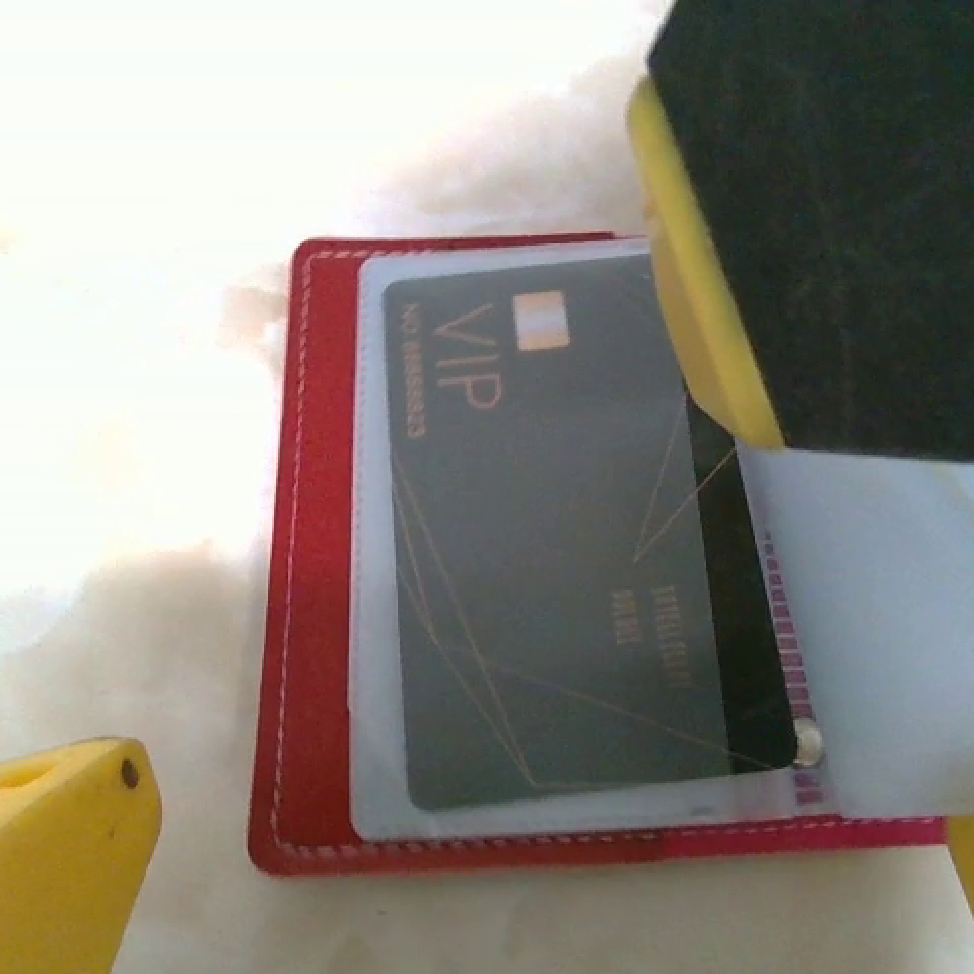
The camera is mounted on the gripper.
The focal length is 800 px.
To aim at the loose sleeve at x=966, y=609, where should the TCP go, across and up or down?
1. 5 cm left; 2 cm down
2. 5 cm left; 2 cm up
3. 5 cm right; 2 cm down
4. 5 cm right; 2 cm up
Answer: 4
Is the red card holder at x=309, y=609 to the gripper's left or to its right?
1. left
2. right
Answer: 1
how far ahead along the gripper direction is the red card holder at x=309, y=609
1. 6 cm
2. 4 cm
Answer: 2
